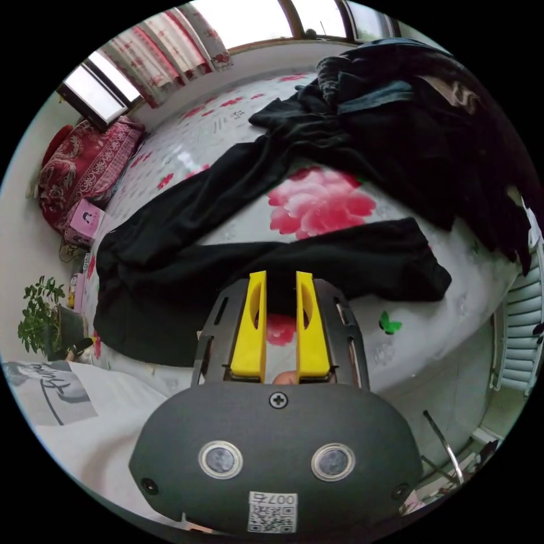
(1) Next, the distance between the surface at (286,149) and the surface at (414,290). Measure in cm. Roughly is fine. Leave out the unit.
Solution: 48
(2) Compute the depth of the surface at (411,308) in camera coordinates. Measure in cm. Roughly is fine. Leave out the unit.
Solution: 24
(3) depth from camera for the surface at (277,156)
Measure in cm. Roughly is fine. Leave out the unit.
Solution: 38
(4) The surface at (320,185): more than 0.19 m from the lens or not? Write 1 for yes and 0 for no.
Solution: 1
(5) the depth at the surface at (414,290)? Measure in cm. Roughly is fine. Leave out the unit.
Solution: 23
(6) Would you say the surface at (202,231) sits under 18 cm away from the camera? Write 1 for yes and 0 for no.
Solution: 0
